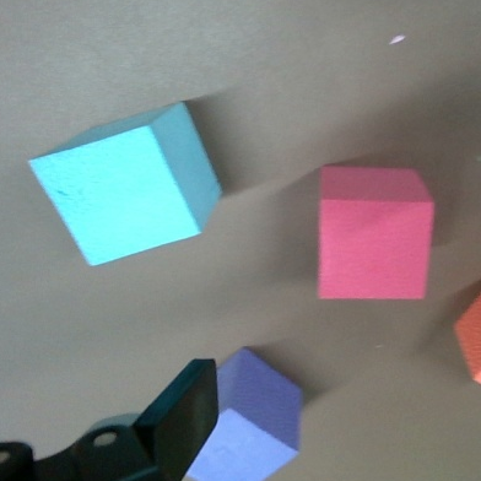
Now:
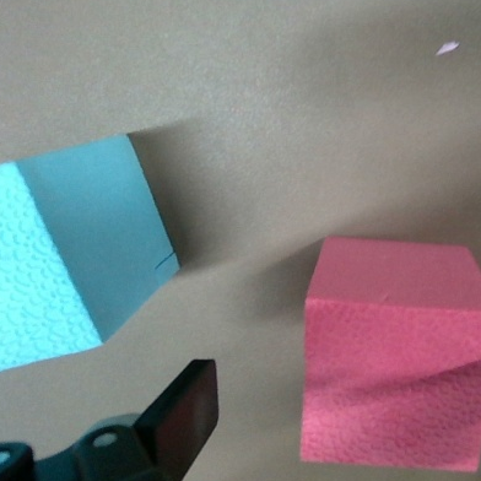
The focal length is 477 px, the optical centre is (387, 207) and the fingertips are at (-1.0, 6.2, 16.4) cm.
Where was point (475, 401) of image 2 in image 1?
[420, 256]
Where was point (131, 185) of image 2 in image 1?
[191, 137]
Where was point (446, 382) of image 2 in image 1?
[403, 245]
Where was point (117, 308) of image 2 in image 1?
[202, 213]
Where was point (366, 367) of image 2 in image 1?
[356, 237]
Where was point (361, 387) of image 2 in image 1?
[353, 250]
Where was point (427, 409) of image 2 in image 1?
[393, 261]
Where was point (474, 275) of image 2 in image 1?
[419, 185]
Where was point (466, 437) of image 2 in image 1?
[416, 277]
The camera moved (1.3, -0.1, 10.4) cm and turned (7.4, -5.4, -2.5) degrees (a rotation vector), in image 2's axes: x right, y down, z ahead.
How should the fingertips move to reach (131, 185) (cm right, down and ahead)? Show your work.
In image 1: (191, 137)
Lens distortion: small
Corrected for the turn = (191, 137) rotated by (-7.4, 5.4, 2.5) degrees = (245, 193)
Shift in x = 245 - 131 = 114 px
Pixels from centre = 245 - 387 = -142 px
Depth = (focal length * move right - pixels from centre * move ahead) / shift = (477 * 1.3 - (-142) * 10.4) / 114 = (620.1 - (-1476.8)) / 114 = 2096.9 / 114 = 18.4 cm
Right of the camera = (x - centre x) * depth / focal length = (131 - 387) * 18.4 / 477 = -9.9 cm
Down from the camera = (y - centre y) * depth / focal length = (185 - 207) * 18.4 / 477 = -0.8 cm
From the fingertips = (right, down, depth) - fingertips = (-9.9, -0.8, 18.4) - (-1.0, 6.2, 16.4) = (-8.9, -7.0, 2.0) cm
Between the fingers? no
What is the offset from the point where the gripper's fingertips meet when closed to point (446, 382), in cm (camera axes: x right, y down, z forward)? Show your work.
In image 1: (403, 245)
Lens distortion: small
Corrected for the turn = (403, 245) rotated by (-7.4, 5.4, 2.5) degrees = (446, 310)
Shift in y = 310 - 382 = -72 px
Pixels from centre = 310 - 207 = 103 px
Depth = (focal length * move down - pixels from centre * move ahead) / shift = (477 * (-0.1) - 103 * 10.4) / (-72) = (-47.7 - 1071.2) / (-72) = -1118.9 / (-72) = 15.5 cm
Right of the camera = (x - centre x) * depth / focal length = (446 - 387) * 15.5 / 477 = 1.9 cm
Down from the camera = (y - centre y) * depth / focal length = (382 - 207) * 15.5 / 477 = 5.7 cm
From the fingertips = (right, down, depth) - fingertips = (1.9, 5.7, 15.5) - (-1.0, 6.2, 16.4) = (2.9, -0.5, -0.9) cm
Between the fingers? maybe
